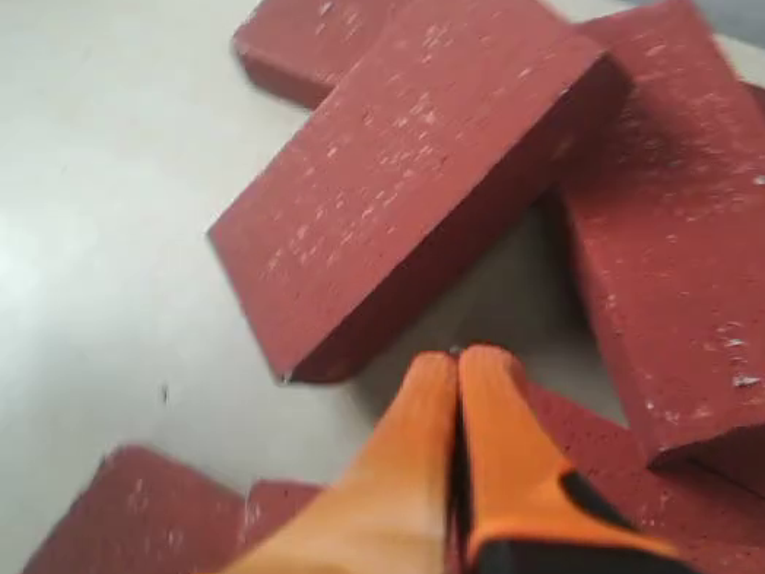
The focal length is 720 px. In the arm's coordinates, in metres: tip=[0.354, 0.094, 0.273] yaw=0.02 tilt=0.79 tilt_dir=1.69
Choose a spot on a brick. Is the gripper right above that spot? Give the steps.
Brick: pixel (453, 124)
Going straight down, the gripper lands at: (506, 504)
Offset right in the picture ≈ -0.021 m
Offset up in the picture ≈ 0.168 m
Picture right, in the arm's axes = (cos(yaw), sin(yaw)) = (cos(0.02), sin(0.02)) = (1.000, 0.020)
Picture up, in the arm's axes = (-sin(yaw), cos(yaw)) = (-0.020, 1.000)
Move = offset right * picture right + offset up * picture up = -0.021 * (1.000, 0.020) + 0.168 * (-0.020, 1.000) = (-0.024, 0.168) m
Target = tip + move = (0.354, 0.094) + (-0.024, 0.168) = (0.330, 0.262) m
Length of the move = sqrt((-0.024)^2 + 0.168^2) = 0.170 m
Lined up (within 0.02 m)? 0.170 >= 0.02, so no
